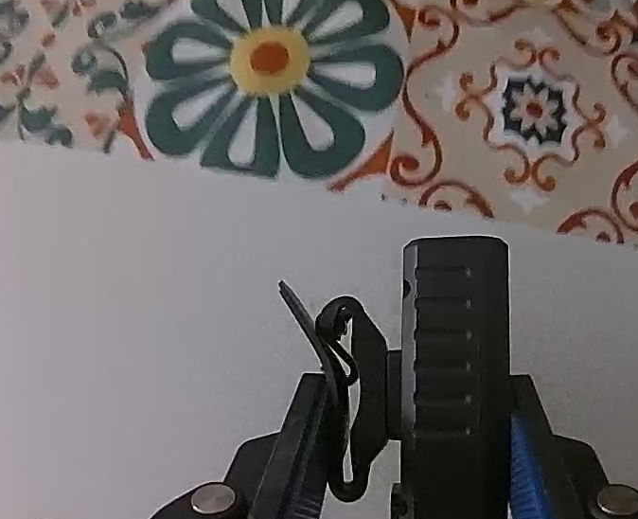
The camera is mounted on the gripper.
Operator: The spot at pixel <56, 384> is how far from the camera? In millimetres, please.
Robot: Approximately 162 mm.
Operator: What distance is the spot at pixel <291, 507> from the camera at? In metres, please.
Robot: Depth: 0.084 m.
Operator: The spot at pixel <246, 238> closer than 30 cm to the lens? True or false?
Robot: True
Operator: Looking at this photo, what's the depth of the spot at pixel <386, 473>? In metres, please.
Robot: About 0.153 m from the camera.
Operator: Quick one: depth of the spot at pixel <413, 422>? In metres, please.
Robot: Looks like 0.102 m.
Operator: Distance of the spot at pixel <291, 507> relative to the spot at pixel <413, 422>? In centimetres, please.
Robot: About 2.9 cm, straight-line.
